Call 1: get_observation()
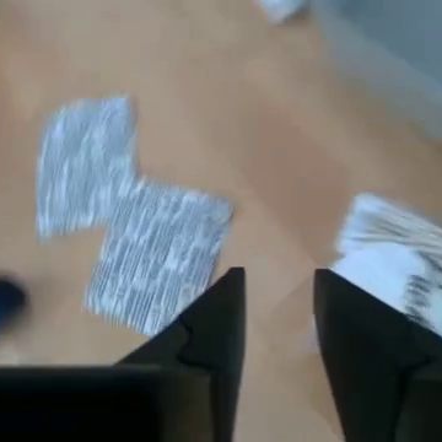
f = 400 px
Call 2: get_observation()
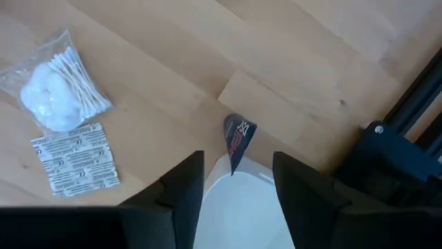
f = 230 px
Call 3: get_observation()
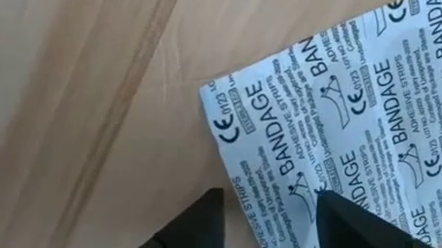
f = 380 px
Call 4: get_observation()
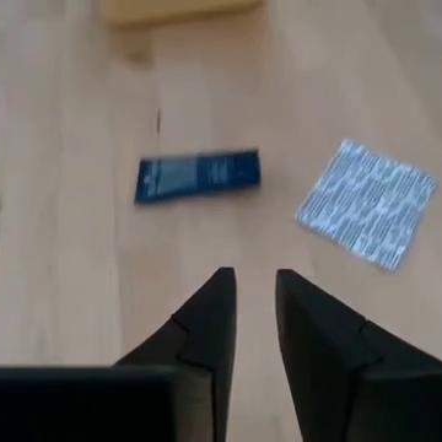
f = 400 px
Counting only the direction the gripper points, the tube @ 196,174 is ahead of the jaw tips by 0.21 m.
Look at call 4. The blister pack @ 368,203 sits 0.31 m from the camera.
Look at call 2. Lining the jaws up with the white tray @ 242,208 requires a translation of 0.02 m right and 0.16 m down.
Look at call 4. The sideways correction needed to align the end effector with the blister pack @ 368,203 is 0.10 m right.
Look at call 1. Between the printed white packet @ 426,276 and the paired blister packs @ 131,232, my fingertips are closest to the printed white packet.
